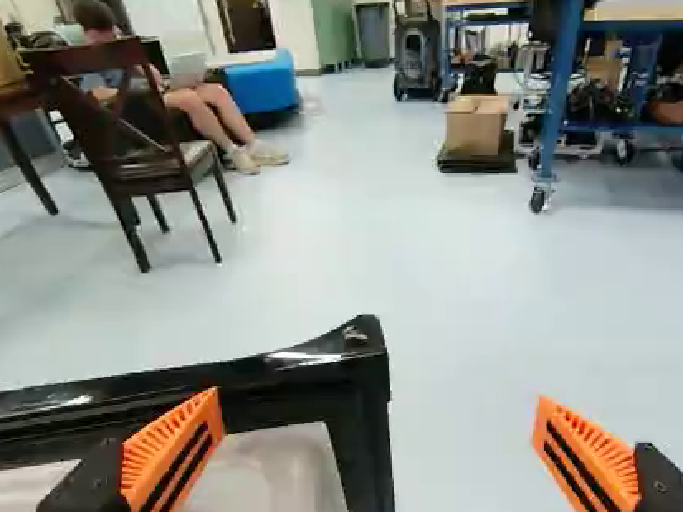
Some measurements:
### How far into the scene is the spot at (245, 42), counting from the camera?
Roughly 663 centimetres.

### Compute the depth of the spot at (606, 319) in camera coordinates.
Depth: 127 centimetres.

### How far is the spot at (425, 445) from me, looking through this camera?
About 95 centimetres.

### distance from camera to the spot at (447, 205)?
It's about 221 centimetres away.

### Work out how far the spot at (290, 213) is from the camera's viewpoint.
The camera is 233 centimetres from the spot at (290, 213).

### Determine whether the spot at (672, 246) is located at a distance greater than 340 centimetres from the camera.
no

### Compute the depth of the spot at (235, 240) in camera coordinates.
That's 211 centimetres.

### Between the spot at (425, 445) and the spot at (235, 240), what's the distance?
It's about 149 centimetres.

